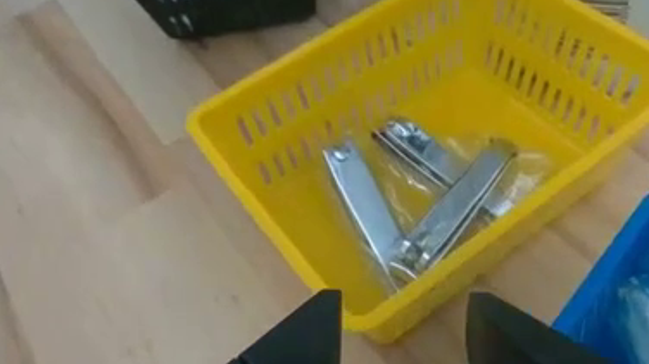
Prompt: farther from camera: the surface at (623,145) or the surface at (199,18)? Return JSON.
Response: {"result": "surface at (199,18)"}

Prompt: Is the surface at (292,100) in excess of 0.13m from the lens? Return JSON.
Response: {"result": true}

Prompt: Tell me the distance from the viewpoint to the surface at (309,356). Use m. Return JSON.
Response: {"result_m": 0.074}

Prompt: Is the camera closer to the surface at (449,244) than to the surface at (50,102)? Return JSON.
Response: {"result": true}

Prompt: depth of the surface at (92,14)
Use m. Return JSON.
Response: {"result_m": 0.373}

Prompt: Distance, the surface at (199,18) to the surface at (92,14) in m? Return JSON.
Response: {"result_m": 0.095}

